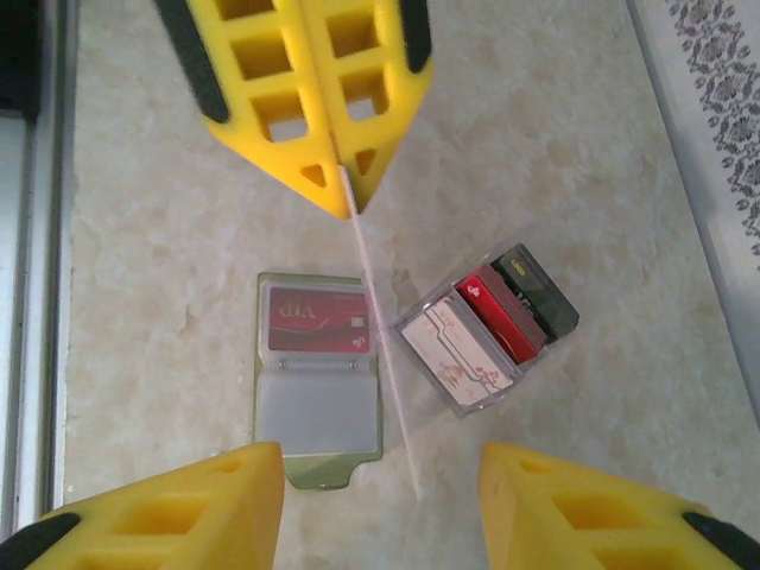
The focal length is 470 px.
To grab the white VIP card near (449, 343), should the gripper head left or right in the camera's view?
Right

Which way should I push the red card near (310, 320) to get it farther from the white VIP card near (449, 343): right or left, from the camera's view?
Left

